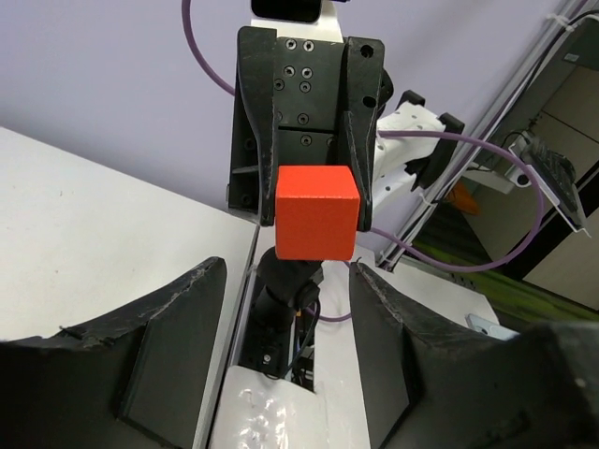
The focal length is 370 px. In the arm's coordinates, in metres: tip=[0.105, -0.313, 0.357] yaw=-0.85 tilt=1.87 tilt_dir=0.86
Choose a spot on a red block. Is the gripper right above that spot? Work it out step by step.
Red block: at (316, 205)
Where the gripper would land: (284, 269)
Error right in the picture ≈ 0.000 m
Error up in the picture ≈ -0.004 m
Picture right, in the arm's axes = (cos(yaw), sin(yaw)) = (cos(-0.85), sin(-0.85)) = (0.660, -0.751)
Picture up, in the arm's axes = (-sin(yaw), cos(yaw)) = (0.751, 0.660)
Move = error right × picture right + error up × picture up = 0.000 × (0.660, -0.751) + (-0.004) × (0.751, 0.660) = (-0.003, -0.003) m
Goal = tip + move = (0.105, -0.313) + (-0.003, -0.003) = (0.102, -0.316) m
Length of the move = √((-0.003)² + (-0.003)²) = 0.004 m
Lined up (within 0.02 m)? 0.004 < 0.02, so yes
